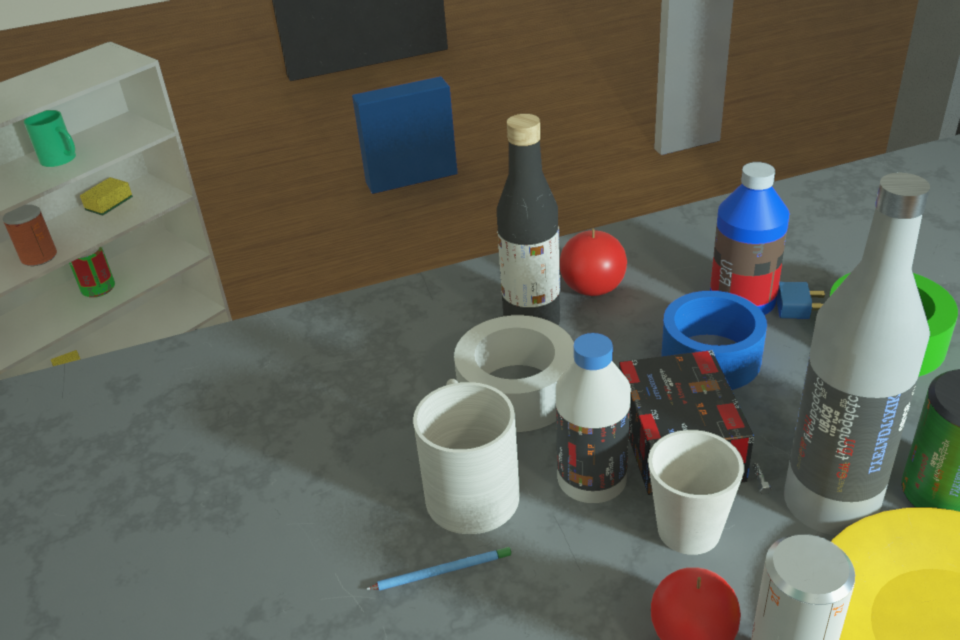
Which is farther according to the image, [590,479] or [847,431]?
[590,479]

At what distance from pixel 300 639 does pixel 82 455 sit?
31.6 cm

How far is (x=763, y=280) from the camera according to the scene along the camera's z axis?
0.969m

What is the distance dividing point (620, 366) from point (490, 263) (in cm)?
28.7

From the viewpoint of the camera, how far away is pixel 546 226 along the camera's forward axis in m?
0.919

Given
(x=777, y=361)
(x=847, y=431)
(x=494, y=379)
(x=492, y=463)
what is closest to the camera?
(x=847, y=431)

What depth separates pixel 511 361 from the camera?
3.150ft

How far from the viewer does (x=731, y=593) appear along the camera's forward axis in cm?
67.8

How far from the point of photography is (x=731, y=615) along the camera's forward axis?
26.24 inches

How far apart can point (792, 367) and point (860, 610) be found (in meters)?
0.282

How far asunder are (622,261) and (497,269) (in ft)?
0.508

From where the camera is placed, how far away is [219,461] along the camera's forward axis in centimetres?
88.4

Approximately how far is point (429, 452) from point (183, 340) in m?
0.403

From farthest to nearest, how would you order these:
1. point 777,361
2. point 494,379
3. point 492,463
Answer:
point 777,361 → point 494,379 → point 492,463

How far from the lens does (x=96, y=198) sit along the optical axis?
213.0 centimetres

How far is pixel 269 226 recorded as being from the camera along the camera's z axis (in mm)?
3006

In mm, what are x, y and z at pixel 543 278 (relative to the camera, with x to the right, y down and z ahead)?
(63, -41, 953)

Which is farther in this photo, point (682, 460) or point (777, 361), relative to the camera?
point (777, 361)

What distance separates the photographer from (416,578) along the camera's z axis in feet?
2.493

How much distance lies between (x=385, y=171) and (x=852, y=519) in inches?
97.87

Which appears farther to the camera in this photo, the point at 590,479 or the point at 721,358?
the point at 721,358

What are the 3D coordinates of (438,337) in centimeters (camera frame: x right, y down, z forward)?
(-4.4, 1.8, 100.7)

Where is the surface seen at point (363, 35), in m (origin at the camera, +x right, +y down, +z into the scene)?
(-0.470, -1.149, 3.873)
